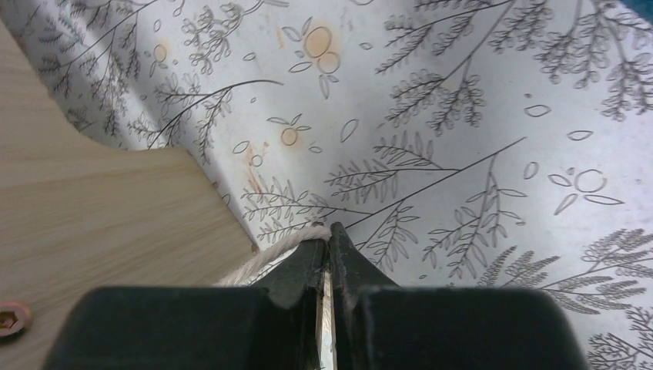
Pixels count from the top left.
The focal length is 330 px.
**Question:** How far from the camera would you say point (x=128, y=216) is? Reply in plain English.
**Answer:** From the lens, point (x=128, y=216) is about 13.4 centimeters away.

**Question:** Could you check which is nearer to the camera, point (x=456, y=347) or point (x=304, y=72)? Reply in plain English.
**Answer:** For point (x=456, y=347) versus point (x=304, y=72), closer to the camera is point (x=456, y=347).

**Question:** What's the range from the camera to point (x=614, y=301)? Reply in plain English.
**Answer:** The scene depth at point (x=614, y=301) is 11.4 centimeters.

